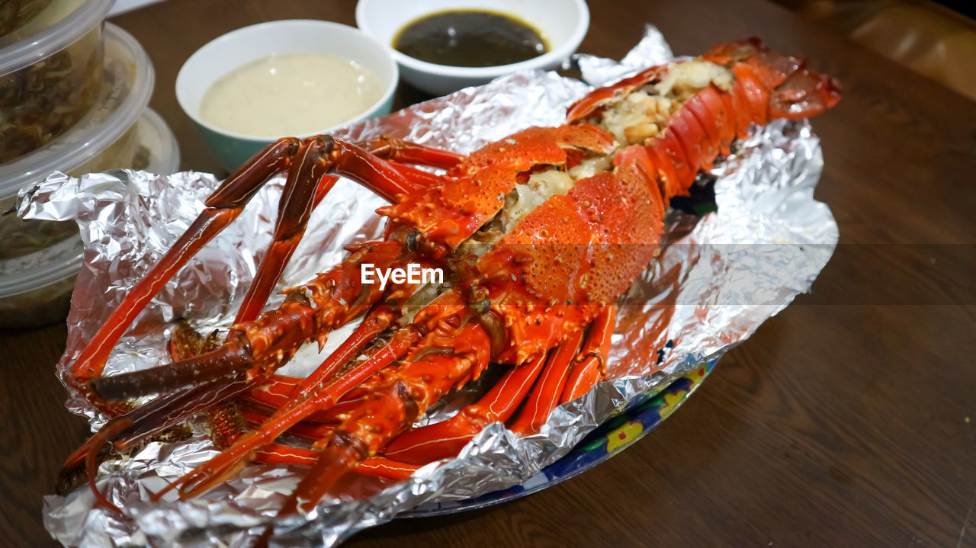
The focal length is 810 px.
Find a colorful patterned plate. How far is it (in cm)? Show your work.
Pixel: (585, 447)
Opposite edges: (401, 515), (714, 366)
Apparent size = √((714 - 401)² + (515 - 366)²) = 347 px
True size ≈ 15.2 cm
Depth = focal length × true size / apparent size = 810 × 15.2 / 347 = 35.5 cm
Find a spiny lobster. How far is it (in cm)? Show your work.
Pixel: (493, 296)
Opposite edges: (65, 466), (833, 80)
Apparent size = √((833 - 65)² + (466 - 80)²) = 860 px
True size ≈ 38.9 cm
Depth = focal length × true size / apparent size = 810 × 38.9 / 860 = 36.6 cm
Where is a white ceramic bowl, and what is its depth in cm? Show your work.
Pixel: (264, 47)
Opposite edges: (177, 100), (386, 47)
Apparent size = √((386 - 177)² + (100 - 47)²) = 216 px
True size ≈ 12.8 cm
Depth = focal length × true size / apparent size = 810 × 12.8 / 216 = 48.0 cm
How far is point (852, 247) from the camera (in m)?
0.467
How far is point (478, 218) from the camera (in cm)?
36.6
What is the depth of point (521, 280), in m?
0.371
